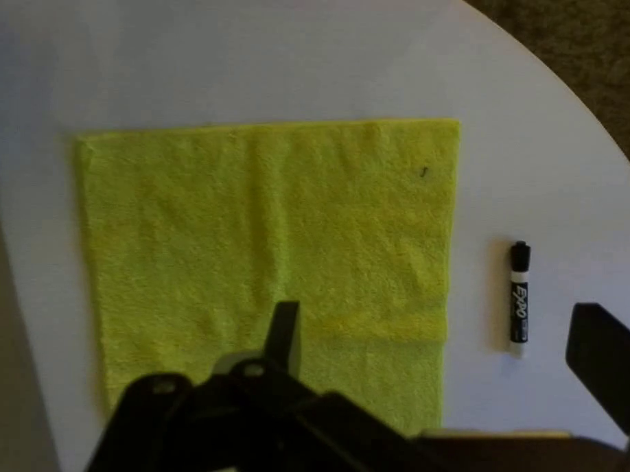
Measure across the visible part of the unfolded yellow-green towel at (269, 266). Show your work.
Actual span ≈ 32.0 cm
Endpoints: (84, 256), (449, 277)
Span in pixels = √((449 − 84)² + (277 − 256)²) = 366 px
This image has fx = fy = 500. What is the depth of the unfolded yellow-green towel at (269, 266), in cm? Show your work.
Distance = focal length × actual span / span in pixels = 500 × 32.0 / 366 = 43.7 cm
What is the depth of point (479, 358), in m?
0.519
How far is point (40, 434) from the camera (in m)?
0.423
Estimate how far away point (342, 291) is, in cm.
46.3
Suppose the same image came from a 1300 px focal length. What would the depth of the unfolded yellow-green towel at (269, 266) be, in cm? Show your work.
Distance = focal length × actual span / span in pixels = 1300 × 32.0 / 366 = 113.7 cm
